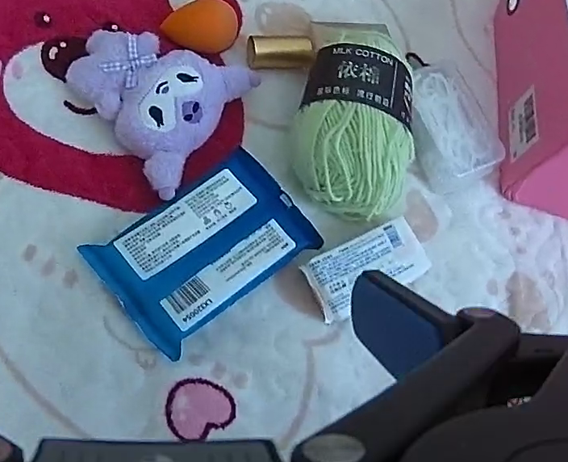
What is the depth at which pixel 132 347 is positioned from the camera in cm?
33.1

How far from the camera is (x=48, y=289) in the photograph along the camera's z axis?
1.077ft

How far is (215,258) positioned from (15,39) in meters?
0.207

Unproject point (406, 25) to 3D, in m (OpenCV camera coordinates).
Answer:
(0.108, -0.167, 0.480)

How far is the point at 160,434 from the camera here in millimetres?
318

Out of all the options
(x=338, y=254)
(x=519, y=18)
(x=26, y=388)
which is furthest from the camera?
(x=519, y=18)

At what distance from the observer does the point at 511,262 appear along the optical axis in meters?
0.432

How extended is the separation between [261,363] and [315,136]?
13.8 cm

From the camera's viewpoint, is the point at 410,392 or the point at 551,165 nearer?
the point at 410,392

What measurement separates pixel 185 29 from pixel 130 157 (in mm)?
100

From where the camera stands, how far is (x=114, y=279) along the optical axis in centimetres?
32.9

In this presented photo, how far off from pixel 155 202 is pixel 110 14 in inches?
5.82

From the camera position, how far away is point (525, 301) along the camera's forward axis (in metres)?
0.425

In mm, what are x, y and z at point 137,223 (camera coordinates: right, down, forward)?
(-86, -4, 350)

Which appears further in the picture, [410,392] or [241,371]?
[241,371]

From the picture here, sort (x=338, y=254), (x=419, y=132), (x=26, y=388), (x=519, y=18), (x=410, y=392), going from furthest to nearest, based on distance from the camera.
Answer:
1. (x=519, y=18)
2. (x=419, y=132)
3. (x=338, y=254)
4. (x=26, y=388)
5. (x=410, y=392)

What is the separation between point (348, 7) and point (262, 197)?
0.637ft

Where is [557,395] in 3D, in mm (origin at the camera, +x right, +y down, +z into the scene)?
(39, 24, 76)

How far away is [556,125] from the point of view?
0.388 m

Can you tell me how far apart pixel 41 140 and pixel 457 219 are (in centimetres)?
29.5

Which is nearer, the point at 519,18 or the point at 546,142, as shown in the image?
the point at 546,142

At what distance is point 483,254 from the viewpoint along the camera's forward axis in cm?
42.8

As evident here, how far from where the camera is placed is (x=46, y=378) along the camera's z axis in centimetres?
30.9
